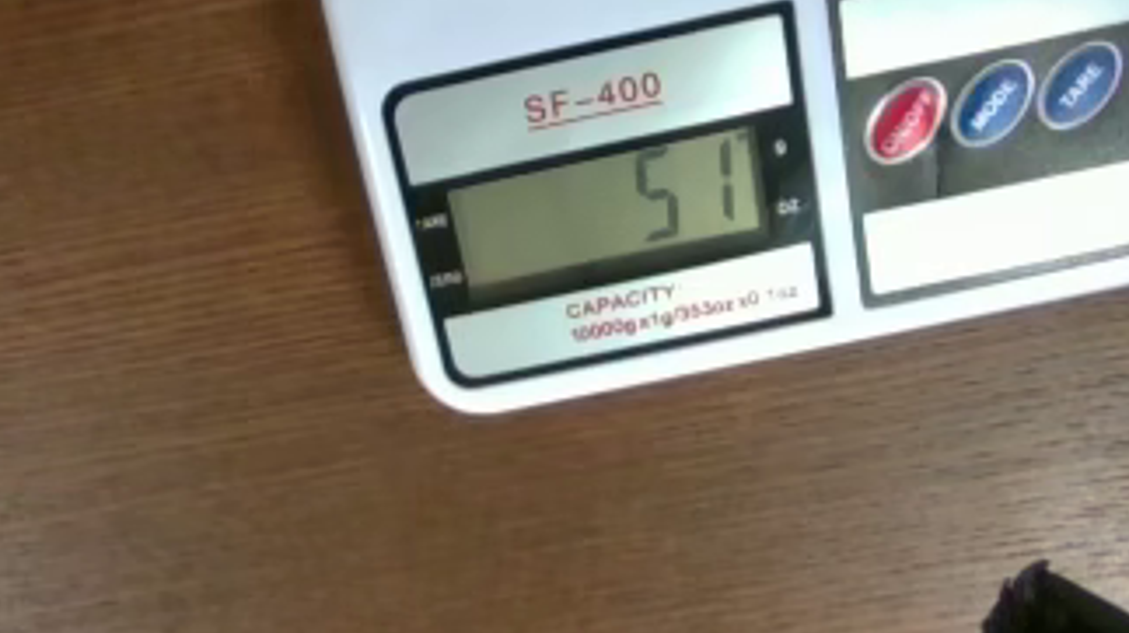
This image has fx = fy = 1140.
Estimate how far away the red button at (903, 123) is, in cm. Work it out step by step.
Physical size: about 1.6 cm
Endpoints: (872, 155), (941, 86)
Size in pixels = sqrt((941 - 872)^2 + (155 - 86)^2) = 98 px
Distance from the camera = focal length * physical size / size in pixels = 1140 * 1.6 / 98 = 18.6 cm
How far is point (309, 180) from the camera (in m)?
0.212
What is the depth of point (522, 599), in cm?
22.6
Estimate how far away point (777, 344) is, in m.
0.200
